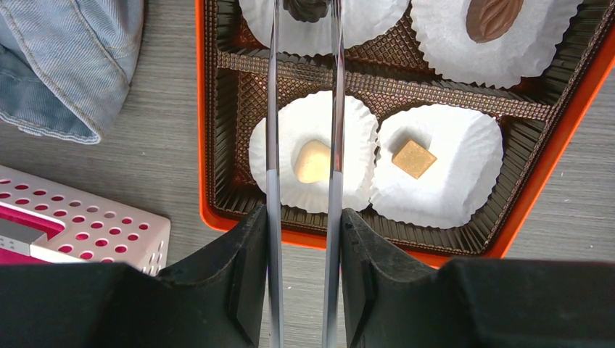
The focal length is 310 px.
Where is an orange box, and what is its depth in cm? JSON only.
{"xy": [592, 77], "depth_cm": 15.2}
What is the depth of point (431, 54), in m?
0.186
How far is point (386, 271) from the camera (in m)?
0.072
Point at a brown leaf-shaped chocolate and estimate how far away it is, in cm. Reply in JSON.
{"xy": [487, 25], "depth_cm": 17.9}
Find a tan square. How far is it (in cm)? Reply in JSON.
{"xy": [413, 159], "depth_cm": 21.5}
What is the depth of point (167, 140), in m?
0.248
